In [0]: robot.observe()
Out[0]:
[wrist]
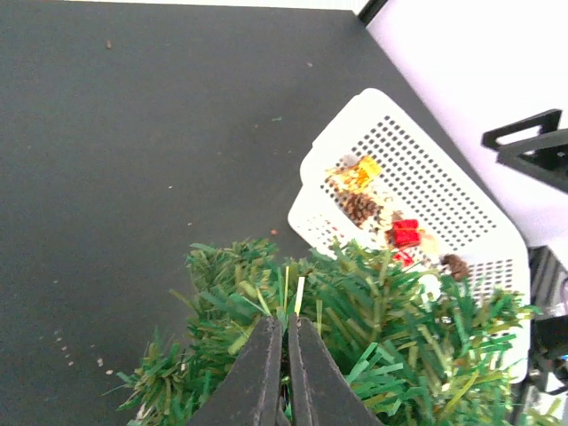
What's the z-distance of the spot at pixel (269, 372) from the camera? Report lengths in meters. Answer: 0.063m.
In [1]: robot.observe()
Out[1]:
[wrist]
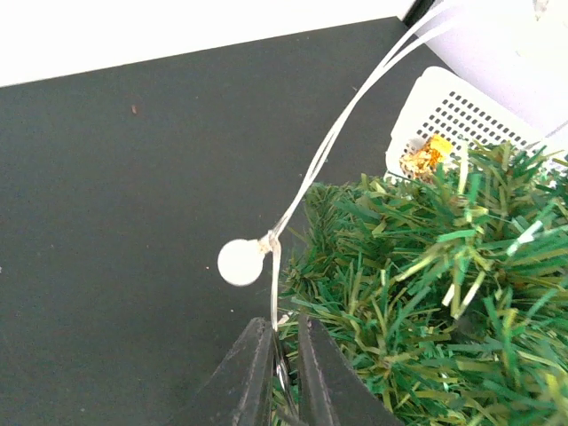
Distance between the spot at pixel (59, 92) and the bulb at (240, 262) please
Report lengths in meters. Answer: 0.269m.
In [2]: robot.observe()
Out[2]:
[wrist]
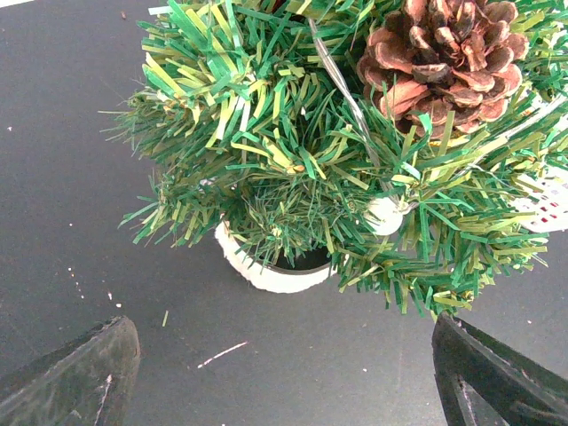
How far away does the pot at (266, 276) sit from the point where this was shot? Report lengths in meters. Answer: 0.267m.
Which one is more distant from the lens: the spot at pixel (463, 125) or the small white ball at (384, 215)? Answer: The small white ball at (384, 215).
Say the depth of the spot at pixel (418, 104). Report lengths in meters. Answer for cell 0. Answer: 0.809m.
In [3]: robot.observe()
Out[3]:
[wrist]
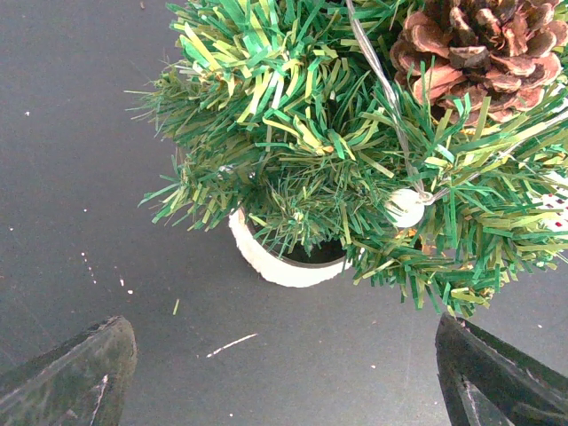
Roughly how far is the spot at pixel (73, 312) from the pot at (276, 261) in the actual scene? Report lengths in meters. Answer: 0.162m.
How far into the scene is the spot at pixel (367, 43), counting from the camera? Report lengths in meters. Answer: 0.093m.
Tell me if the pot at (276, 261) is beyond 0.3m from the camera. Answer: No.
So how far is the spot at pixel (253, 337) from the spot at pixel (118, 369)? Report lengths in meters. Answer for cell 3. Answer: 0.201m.
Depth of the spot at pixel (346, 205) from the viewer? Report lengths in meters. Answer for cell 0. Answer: 0.488m.
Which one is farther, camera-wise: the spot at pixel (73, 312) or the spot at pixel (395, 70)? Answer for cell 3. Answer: The spot at pixel (73, 312).
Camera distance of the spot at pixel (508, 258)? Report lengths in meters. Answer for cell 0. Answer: 0.521m.
